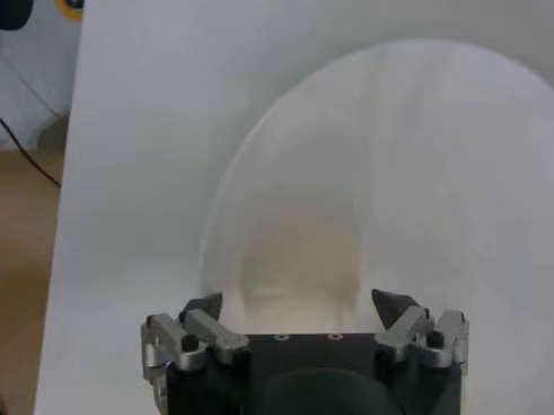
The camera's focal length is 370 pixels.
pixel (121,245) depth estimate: 24 cm
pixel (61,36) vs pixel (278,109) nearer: pixel (278,109)
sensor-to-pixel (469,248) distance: 27 cm
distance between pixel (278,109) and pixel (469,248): 18 cm
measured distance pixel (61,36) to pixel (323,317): 73 cm
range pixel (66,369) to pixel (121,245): 9 cm
